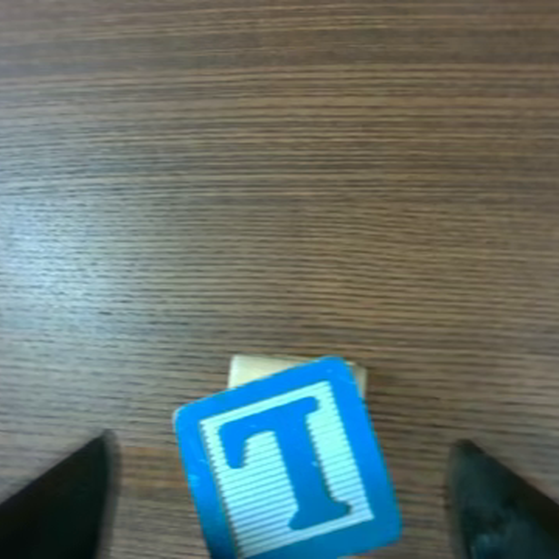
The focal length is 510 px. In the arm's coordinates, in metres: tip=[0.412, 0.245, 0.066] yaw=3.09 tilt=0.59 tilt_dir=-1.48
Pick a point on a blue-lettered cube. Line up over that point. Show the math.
Blue-lettered cube: pixel (267, 511)
Going straight down, the gripper lands at: (280, 463)
Error right in the image: about 0.001 m
Error up in the image: about -0.002 m
Image right, in the arm's axes = (cos(yaw), sin(yaw)) = (cos(3.09), sin(3.09)) = (-0.999, 0.052)
Image up, in the arm's axes = (-sin(yaw), cos(yaw)) = (-0.052, -0.999)
Move = error right * image right + error up * image up = 0.001 * (-0.999, 0.052) + (-0.002) * (-0.052, -0.999) = (-0.001, 0.002) m
Target = tip + move = (0.412, 0.245) + (-0.001, 0.002) = (0.411, 0.247) m
Length of the move = sqrt((-0.001)^2 + 0.002^2) = 0.002 m
Lined up before moving (within 0.02 m)? 0.002 < 0.02, so yes
